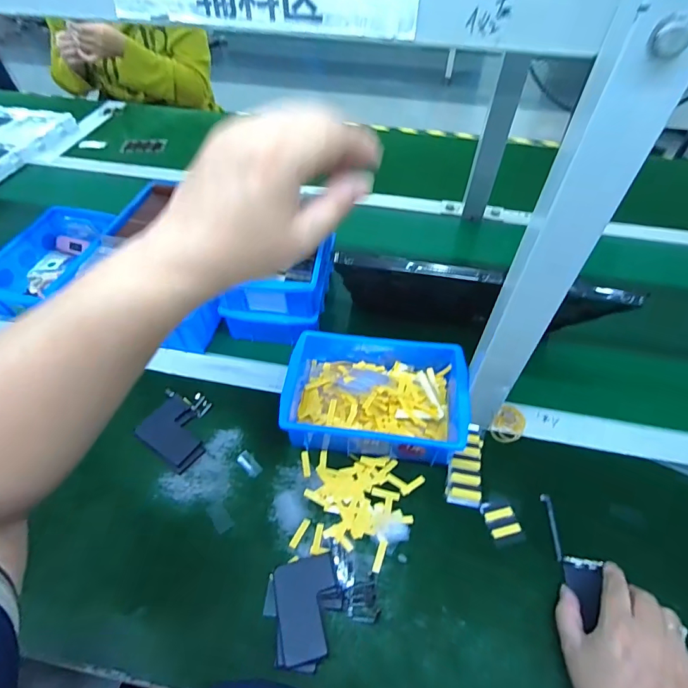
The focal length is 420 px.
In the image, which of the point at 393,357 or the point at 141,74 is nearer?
the point at 393,357

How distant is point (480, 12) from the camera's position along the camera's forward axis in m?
0.242

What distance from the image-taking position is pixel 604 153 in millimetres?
252

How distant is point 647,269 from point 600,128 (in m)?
0.838

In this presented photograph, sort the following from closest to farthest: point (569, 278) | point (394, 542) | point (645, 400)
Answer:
point (569, 278), point (394, 542), point (645, 400)

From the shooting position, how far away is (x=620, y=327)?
91.5 cm

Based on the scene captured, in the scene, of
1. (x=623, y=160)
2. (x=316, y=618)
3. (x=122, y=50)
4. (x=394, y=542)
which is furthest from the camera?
(x=122, y=50)

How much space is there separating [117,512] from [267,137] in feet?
1.397

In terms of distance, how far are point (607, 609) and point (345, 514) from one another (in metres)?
0.240

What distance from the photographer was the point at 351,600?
40.0 cm

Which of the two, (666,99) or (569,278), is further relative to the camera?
(569,278)

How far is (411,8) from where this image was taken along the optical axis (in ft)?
0.809

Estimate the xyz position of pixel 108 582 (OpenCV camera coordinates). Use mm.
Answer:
(-223, 226, 404)

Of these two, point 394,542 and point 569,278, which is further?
point 394,542

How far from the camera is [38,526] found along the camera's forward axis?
16.87 inches

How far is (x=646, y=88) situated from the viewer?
0.223 m

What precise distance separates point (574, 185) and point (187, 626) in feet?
1.574

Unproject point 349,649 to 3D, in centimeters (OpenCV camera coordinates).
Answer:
(0.5, 27.1, 38.0)

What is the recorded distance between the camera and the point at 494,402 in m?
0.477

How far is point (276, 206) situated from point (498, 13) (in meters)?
0.184

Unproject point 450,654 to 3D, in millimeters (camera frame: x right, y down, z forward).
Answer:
(94, 274, 377)

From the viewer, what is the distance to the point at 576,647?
1.153 feet

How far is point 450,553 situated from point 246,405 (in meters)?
0.284
